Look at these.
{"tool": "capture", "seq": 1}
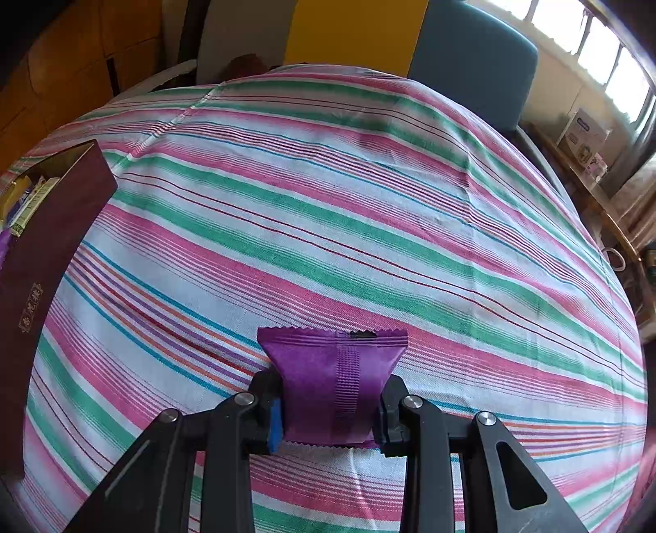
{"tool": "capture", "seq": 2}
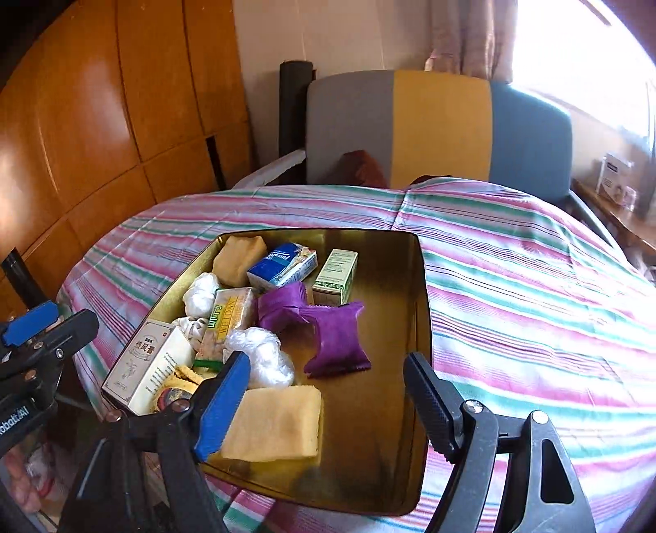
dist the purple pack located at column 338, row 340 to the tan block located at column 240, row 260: 7 inches
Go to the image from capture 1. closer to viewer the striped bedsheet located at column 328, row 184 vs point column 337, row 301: point column 337, row 301
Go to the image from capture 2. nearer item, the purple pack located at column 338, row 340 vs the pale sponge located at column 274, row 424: the pale sponge
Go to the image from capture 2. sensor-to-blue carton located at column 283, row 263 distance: 11 inches
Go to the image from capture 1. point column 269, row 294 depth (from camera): 5 inches
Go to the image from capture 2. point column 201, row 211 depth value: 22 inches
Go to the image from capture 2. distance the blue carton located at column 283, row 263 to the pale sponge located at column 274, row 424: 7 inches
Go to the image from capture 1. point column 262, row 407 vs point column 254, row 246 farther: point column 254, row 246
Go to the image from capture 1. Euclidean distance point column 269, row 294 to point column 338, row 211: 3 inches
